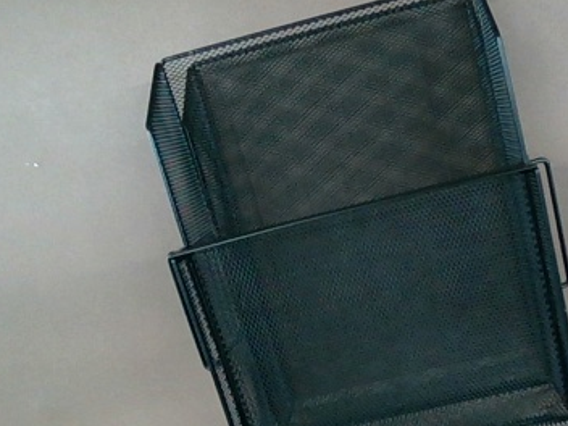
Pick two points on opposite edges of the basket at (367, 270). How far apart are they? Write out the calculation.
Real span ~ 25.3 cm
Opposite edges: (181, 295), (544, 204)
Span in the image = sqrt((544 - 181)**2 + (295 - 204)**2) = 374 px
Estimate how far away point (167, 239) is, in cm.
56.9
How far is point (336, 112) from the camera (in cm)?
54.0
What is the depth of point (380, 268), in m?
0.56
